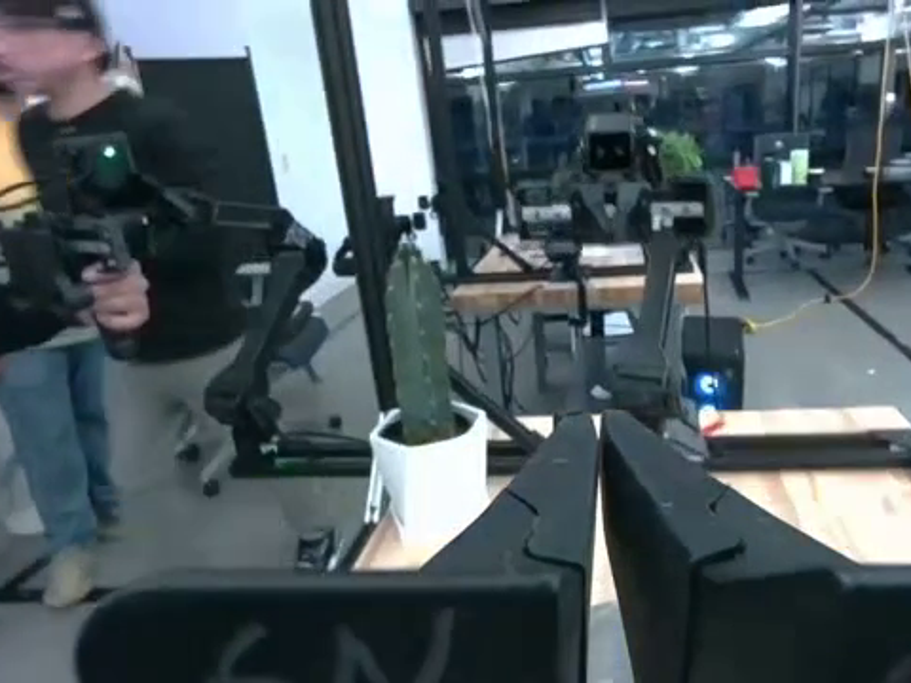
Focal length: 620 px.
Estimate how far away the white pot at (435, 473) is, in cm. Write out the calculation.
Physical size ~ 12.8 cm
Edge pixels: (383, 482), (486, 470)
Apparent size = sqrt((486 - 383)**2 + (482 - 470)**2) = 104 px
Depth = focal length * physical size / apparent size = 620 * 12.8 / 104 = 76.3 cm
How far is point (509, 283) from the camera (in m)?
1.974
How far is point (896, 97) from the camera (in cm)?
467.6
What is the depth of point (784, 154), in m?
4.311
